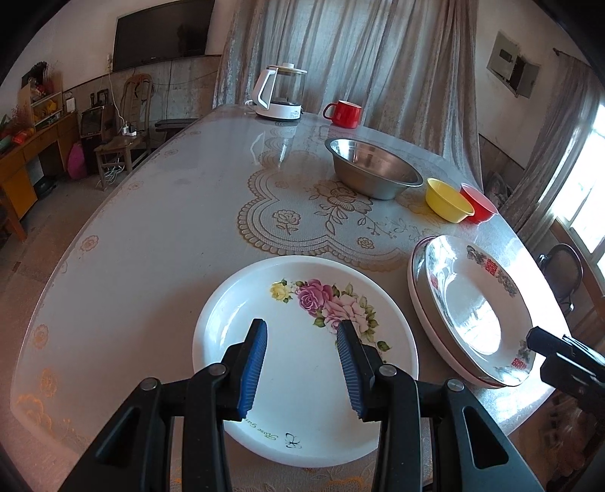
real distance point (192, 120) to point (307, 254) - 1963 millimeters
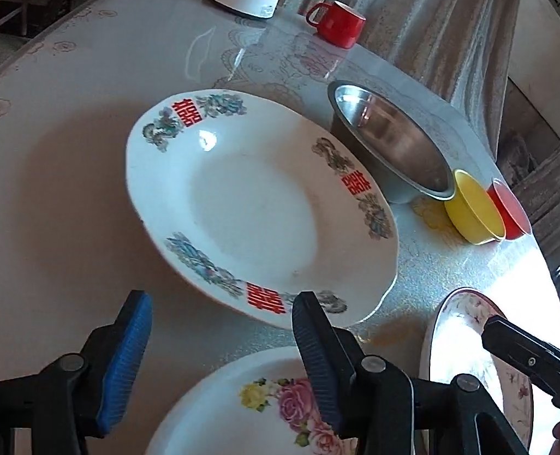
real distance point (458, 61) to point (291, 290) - 1892 millimeters
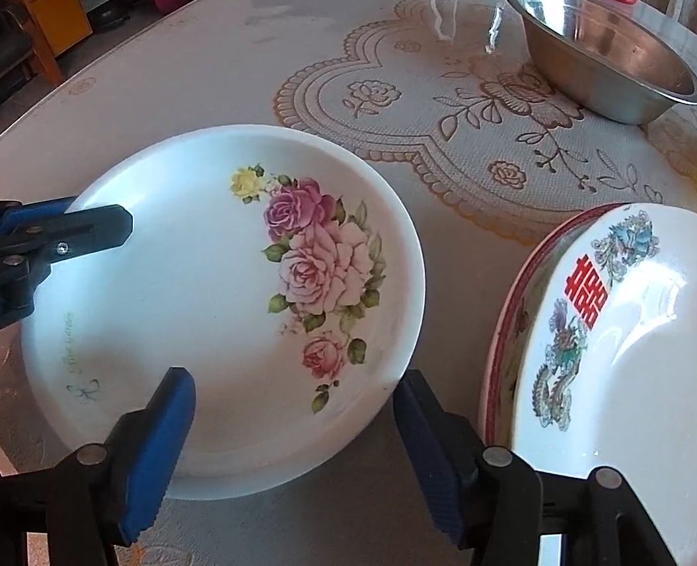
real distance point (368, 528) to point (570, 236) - 121 millimeters
